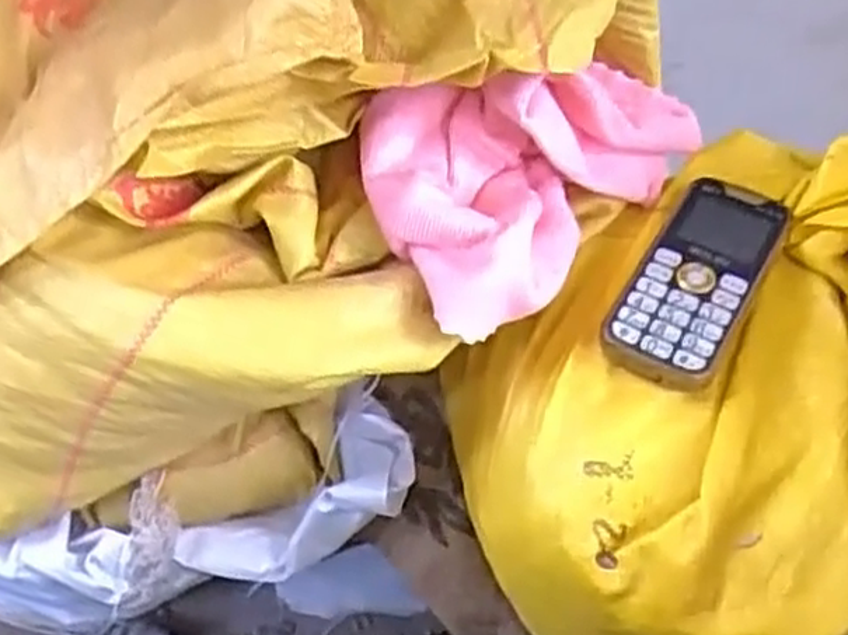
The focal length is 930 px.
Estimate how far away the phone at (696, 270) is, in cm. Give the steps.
Edge pixels: (747, 190), (642, 376)
Actual size parallel to the image plane ≈ 10.9 cm
Apparent size = √((747 − 642)² + (376 − 190)²) = 214 px
Depth = focal length × actual size / apparent size = 930 × 10.9 / 214 = 47.4 cm
